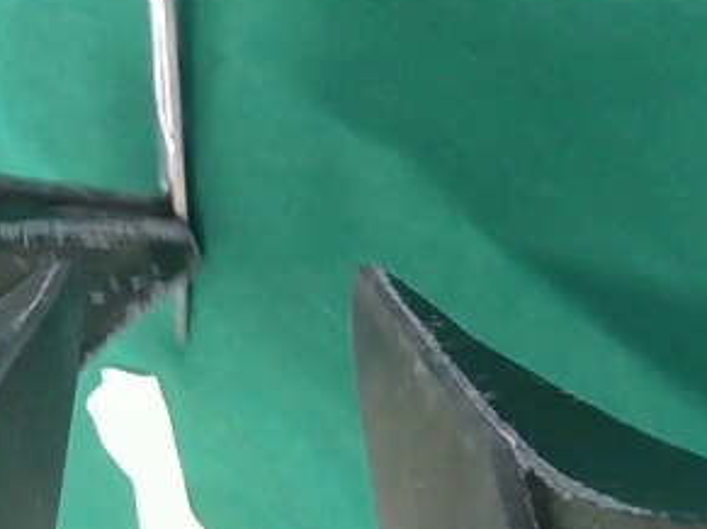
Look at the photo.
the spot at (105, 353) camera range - 27.3 centimeters
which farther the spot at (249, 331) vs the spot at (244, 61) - The spot at (249, 331)
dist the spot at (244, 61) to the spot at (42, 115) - 8.9 centimeters
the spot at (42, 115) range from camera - 25.0 centimeters
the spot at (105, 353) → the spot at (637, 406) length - 16.3 centimeters
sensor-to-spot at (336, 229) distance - 18.7 centimeters
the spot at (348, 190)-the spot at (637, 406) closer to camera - The spot at (637, 406)
